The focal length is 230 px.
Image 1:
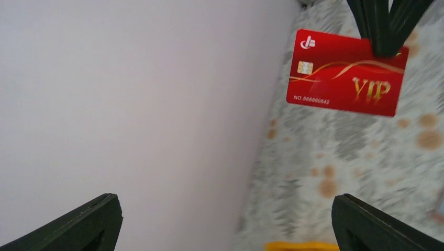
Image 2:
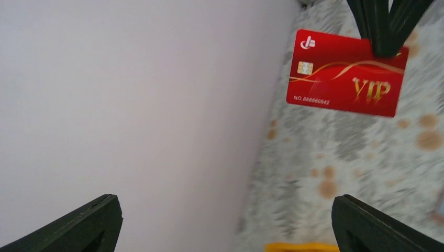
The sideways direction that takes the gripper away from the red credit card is left.
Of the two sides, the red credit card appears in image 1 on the right.
